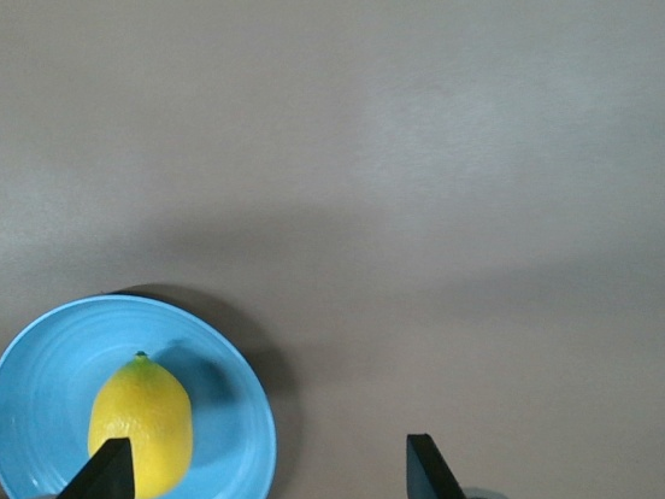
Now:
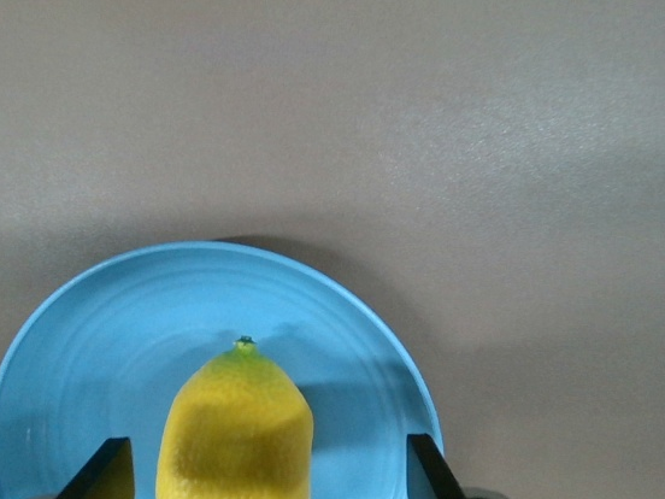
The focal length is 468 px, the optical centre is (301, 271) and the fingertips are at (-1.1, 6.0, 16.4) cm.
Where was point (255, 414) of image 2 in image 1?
[142, 400]
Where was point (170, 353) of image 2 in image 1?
[103, 364]
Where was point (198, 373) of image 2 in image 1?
[111, 376]
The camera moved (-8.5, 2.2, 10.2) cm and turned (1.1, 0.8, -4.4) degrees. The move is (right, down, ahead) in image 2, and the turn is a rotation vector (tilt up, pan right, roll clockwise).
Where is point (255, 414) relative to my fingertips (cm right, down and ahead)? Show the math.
In image 1: (142, 400)
Lens distortion: small
With the camera's turn undone = (142, 400) rotated by (-1.1, -0.8, 4.4) degrees = (124, 397)
Parallax in x = 124 - 255 = -131 px
Pixels from centre = 124 - 301 = -177 px
Depth = (focal length * move right - pixels from centre * move ahead) / parallax = (468 * (-8.5) - (-177) * 10.2) / (-131) = (-3978 - (-1805.4)) / (-131) = -2172.6 / (-131) = 16.6 cm
Right of the camera = (x - centre x) * depth / focal length = (255 - 301) * 16.6 / 468 = -1.6 cm
Down from the camera = (y - centre y) * depth / focal length = (414 - 271) * 16.6 / 468 = 5.1 cm
Offset = (right, down, depth) - fingertips = (-1.6, 5.1, 16.6) - (-1.1, 6.0, 16.4) = (-0.5, -0.9, 0.2) cm
Between the fingers? yes
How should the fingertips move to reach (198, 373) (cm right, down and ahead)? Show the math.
In image 1: (111, 376)
Lens distortion: small
With the camera's turn undone = (111, 376) rotated by (-1.1, -0.8, 4.4) degrees = (95, 371)
Parallax in x = 95 - 198 = -103 px
Pixels from centre = 95 - 301 = -206 px
Depth = (focal length * move right - pixels from centre * move ahead) / parallax = (468 * (-8.5) - (-206) * 10.2) / (-103) = (-3978 - (-2101.2)) / (-103) = -1876.8 / (-103) = 18.2 cm
Right of the camera = (x - centre x) * depth / focal length = (198 - 301) * 18.2 / 468 = -4.0 cm
Down from the camera = (y - centre y) * depth / focal length = (373 - 271) * 18.2 / 468 = 4.0 cm
Offset = (right, down, depth) - fingertips = (-4.0, 4.0, 18.2) - (-1.1, 6.0, 16.4) = (-2.9, -2.0, 1.8) cm
Between the fingers? no
